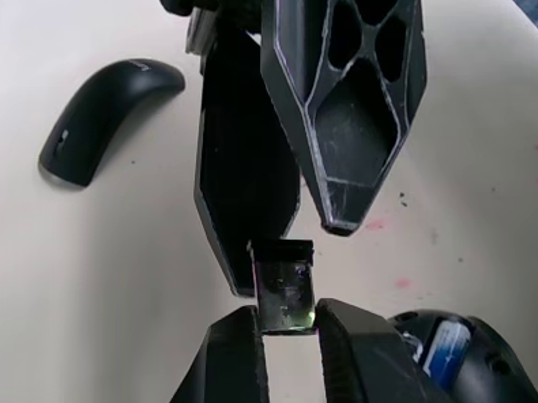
**Question:** vertically in the picture, does the receiver go down or up to reach the mouse cover at (109,116)?
**Answer:** up

**Question:** From where the camera sits, is the mouse cover at (109,116) closer or farther than the blue battery?
**Answer:** farther

**Question:** When the blue battery is moved over to the receiver, does it end up farther from the camera or closer to it?
**Answer:** closer

